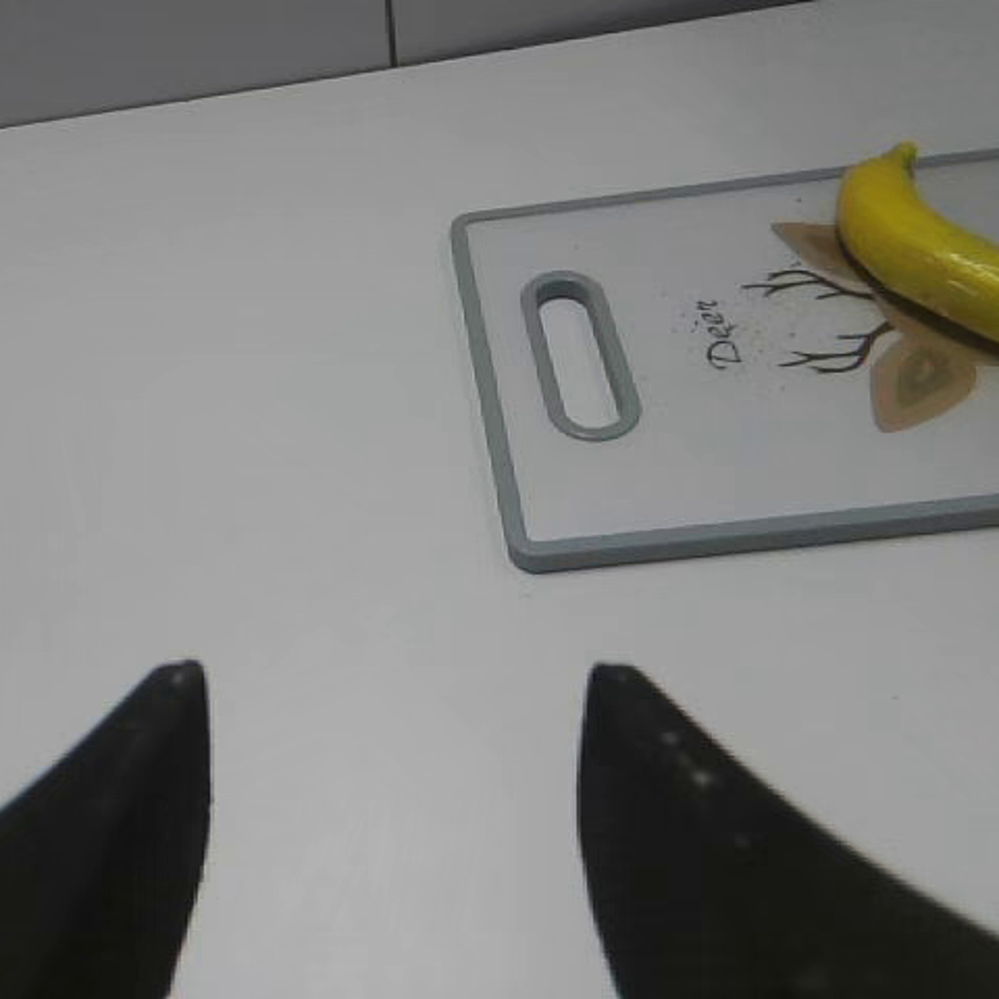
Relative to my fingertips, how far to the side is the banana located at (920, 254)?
Right by 0.234 m.

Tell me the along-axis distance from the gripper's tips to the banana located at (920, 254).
Approximately 0.354 m.

